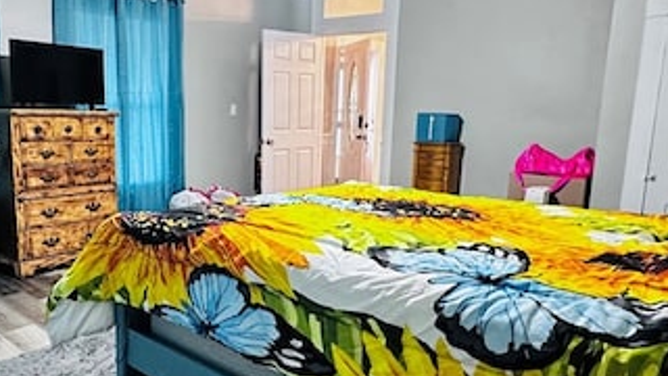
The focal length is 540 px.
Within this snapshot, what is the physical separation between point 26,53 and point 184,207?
227 cm

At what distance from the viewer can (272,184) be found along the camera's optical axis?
207 inches

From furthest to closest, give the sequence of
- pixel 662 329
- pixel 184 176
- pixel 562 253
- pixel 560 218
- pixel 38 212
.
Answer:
pixel 184 176 > pixel 38 212 > pixel 560 218 > pixel 562 253 > pixel 662 329

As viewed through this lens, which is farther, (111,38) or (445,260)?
(111,38)

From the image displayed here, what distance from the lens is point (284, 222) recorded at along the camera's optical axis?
5.55 ft

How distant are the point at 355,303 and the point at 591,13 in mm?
3636

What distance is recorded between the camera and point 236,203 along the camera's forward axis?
2.09m

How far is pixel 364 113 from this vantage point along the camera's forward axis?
6897 millimetres

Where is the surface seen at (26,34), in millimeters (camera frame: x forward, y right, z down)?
(3542, -2156, -1067)

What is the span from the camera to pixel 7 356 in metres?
2.26

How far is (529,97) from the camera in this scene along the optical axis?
4.35 m

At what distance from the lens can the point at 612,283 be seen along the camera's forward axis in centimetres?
130

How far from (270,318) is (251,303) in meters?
0.07

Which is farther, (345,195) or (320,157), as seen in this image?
(320,157)

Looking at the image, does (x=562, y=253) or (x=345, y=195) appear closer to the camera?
(x=562, y=253)

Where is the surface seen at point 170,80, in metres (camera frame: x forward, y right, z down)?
(4.42, -1.40, -0.90)

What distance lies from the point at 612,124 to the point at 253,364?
9.78 ft

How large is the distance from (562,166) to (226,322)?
328 cm

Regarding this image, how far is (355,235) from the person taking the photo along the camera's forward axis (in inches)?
64.0

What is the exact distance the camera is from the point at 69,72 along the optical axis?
3568mm

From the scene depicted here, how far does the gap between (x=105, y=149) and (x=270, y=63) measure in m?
1.94

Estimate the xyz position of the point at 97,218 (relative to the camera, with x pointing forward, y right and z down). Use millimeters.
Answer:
(3625, -1690, 215)

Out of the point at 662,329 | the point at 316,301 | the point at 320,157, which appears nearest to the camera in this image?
the point at 662,329
